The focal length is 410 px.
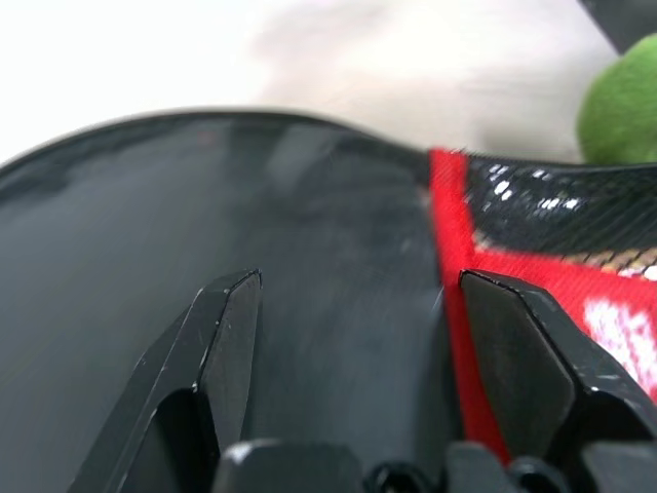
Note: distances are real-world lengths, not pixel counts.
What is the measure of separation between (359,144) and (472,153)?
3.9cm

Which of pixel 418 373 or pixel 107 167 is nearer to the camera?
pixel 418 373

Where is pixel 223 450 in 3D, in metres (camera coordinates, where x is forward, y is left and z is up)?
(0.068, 0.018, -0.034)

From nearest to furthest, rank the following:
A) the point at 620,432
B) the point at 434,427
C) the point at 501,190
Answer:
the point at 620,432 → the point at 434,427 → the point at 501,190

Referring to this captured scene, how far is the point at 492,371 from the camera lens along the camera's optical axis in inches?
3.37

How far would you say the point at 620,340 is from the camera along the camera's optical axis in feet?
0.307

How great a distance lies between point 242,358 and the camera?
8.3cm

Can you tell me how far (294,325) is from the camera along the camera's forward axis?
105 millimetres

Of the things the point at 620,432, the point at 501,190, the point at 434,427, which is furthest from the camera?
the point at 501,190

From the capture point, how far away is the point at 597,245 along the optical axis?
114 mm

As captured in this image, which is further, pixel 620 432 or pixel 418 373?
pixel 418 373

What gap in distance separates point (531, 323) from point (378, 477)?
0.037m

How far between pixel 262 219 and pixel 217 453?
0.071 m

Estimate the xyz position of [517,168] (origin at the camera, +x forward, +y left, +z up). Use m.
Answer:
(0.122, -0.057, 0.024)

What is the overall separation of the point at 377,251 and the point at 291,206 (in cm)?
3.0

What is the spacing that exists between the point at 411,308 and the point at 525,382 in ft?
0.127

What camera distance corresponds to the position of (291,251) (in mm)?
118

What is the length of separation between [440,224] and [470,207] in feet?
0.035

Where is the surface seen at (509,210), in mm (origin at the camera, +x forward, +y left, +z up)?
(118, -53, 11)

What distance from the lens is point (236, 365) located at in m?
0.078

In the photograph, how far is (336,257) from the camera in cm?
11.7

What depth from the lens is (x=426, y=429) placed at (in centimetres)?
8.7

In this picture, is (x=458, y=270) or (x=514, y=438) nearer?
(x=514, y=438)
